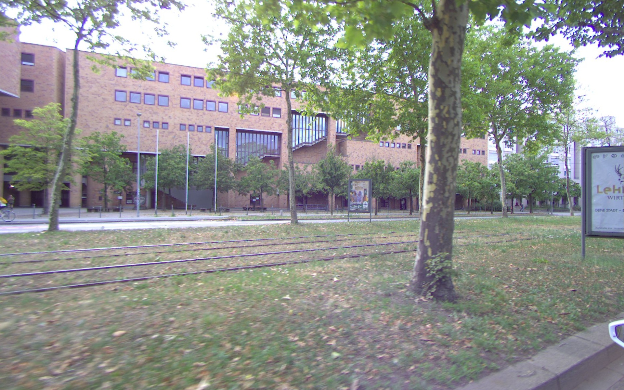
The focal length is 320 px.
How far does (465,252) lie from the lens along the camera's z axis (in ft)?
26.7

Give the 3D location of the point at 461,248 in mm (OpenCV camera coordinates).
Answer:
(4064, 1356, 8872)

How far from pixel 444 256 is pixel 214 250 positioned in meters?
6.07

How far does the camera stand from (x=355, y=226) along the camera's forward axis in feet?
52.9

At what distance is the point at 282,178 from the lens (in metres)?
46.4

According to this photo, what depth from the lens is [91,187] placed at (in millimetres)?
46546

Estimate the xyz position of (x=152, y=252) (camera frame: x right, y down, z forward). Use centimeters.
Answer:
(-418, 136, 828)

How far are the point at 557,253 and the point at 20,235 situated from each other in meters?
15.7

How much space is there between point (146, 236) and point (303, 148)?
4750 cm

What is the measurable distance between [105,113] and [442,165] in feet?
169

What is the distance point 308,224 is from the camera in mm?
15857

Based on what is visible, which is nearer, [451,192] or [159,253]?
[451,192]

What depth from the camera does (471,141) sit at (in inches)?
2582

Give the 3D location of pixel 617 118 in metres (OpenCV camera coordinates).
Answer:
(37.60, -9.40, 39.77)

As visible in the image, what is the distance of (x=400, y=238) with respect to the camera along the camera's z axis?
1119 cm

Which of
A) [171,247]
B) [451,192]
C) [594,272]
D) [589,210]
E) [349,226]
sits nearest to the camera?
[451,192]

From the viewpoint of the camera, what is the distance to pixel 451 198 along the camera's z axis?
3.93 m

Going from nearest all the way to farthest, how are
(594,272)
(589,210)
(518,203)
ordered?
(594,272) < (589,210) < (518,203)

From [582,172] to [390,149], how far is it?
53129 mm

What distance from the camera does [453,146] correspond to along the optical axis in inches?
155

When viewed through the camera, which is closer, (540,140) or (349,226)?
(349,226)

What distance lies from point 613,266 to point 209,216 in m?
25.0

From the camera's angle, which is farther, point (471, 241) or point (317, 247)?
point (471, 241)
